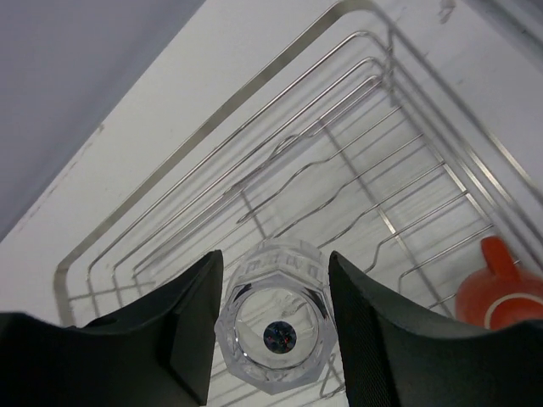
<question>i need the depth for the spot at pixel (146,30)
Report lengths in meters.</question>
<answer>0.464 m.</answer>
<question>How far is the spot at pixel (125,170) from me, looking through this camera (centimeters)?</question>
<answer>48.2 cm.</answer>
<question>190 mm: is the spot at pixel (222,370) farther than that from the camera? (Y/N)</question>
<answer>Y.</answer>
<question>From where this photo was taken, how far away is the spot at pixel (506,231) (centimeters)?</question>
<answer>25.7 cm.</answer>
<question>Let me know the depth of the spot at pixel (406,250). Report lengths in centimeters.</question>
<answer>29.1 cm.</answer>
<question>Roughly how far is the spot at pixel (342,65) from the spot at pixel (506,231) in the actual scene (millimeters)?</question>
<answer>213 mm.</answer>
